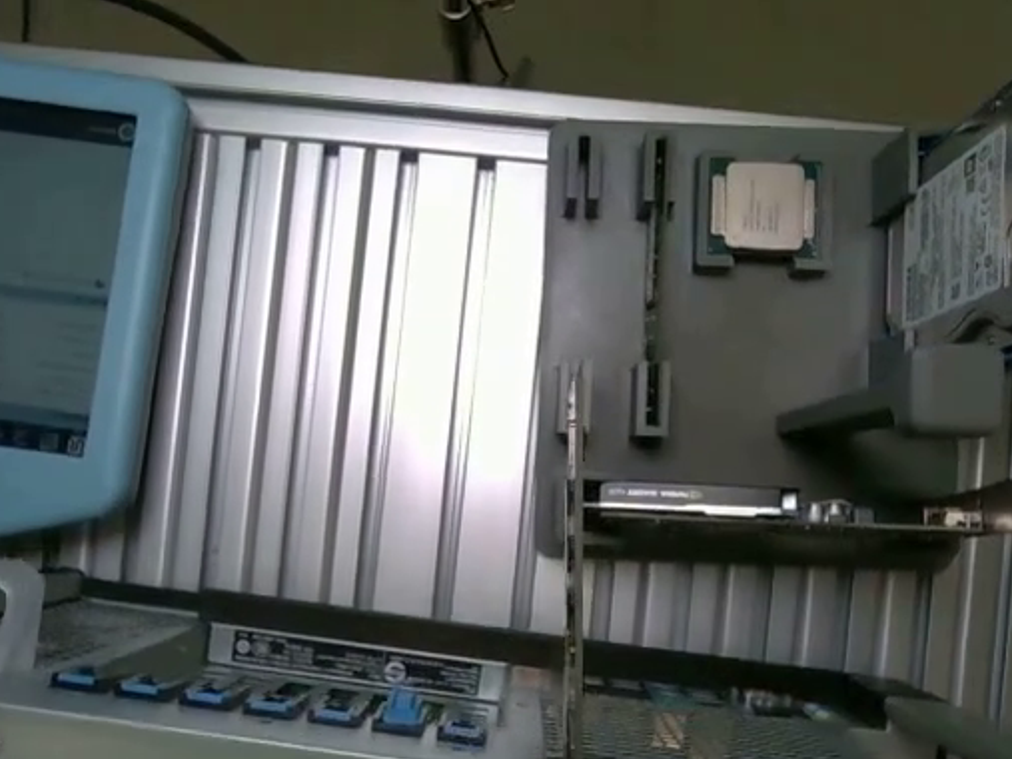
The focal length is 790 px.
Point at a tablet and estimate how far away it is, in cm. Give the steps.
Location: (6, 278)
Endpoints: (32, 64), (32, 530)
Span in the image = 530 - 64 = 466 px
Real span ≈ 21.7 cm
Distance from the camera = focal length · real span / span in the image = 790 · 21.7 / 466 = 36.8 cm
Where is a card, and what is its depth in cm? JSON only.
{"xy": [775, 508], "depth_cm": 30.7}
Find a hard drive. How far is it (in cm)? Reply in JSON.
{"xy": [985, 198], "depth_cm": 30.2}
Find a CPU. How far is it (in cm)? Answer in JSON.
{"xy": [765, 204], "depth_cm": 37.5}
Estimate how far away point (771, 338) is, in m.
0.387
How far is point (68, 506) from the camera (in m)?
0.356
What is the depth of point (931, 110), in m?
1.248
